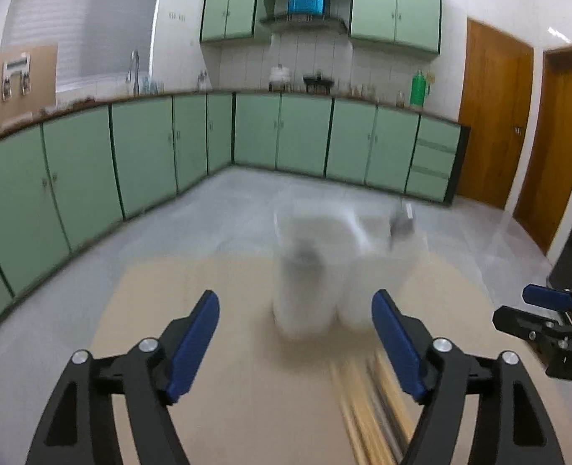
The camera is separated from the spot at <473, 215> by 6 feet.
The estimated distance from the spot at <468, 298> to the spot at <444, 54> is 9 feet.
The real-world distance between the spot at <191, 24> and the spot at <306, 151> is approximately 6 feet.
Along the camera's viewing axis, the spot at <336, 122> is 7 feet out.
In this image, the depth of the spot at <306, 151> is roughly 7 feet.
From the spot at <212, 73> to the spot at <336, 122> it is 5 feet.
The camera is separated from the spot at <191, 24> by 6 feet.
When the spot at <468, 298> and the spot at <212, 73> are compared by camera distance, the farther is the spot at <212, 73>.
